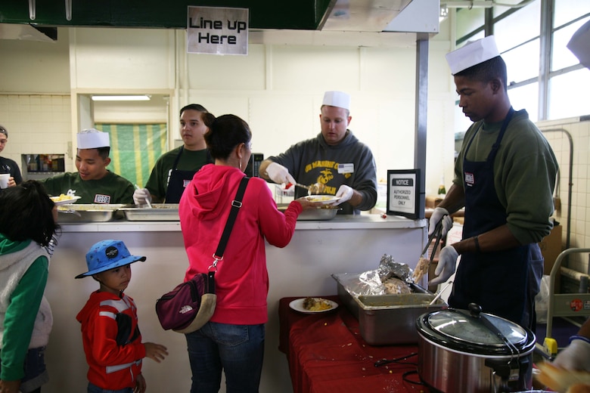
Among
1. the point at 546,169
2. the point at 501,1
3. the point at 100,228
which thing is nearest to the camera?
the point at 546,169

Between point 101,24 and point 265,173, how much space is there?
125 centimetres

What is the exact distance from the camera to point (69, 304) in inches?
85.0

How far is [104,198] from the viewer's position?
8.82ft

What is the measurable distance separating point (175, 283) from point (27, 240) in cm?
71

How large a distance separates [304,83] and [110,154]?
3.20 m

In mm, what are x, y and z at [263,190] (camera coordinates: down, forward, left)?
(-22, 1635, 123)

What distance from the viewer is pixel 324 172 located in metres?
2.76

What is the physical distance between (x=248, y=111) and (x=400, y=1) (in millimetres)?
4431

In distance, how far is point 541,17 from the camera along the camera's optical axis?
4.91 metres

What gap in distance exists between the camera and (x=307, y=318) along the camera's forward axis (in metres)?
1.86

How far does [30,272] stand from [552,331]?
4.42m

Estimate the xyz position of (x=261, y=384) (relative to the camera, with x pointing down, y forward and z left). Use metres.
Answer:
(1.02, 2.28, 0.18)

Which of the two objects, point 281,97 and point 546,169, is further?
point 281,97

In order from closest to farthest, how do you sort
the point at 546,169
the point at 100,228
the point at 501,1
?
the point at 546,169
the point at 100,228
the point at 501,1

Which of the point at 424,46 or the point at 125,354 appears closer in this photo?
the point at 125,354

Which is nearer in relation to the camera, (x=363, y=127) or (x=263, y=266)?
(x=263, y=266)

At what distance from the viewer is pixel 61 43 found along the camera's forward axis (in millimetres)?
6434

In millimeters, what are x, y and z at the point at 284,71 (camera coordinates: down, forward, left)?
(-1828, 6113, 149)

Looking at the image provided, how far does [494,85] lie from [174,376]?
6.92 feet

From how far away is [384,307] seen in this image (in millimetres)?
1531

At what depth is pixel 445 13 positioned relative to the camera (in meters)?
5.31

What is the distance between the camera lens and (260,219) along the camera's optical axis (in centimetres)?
166
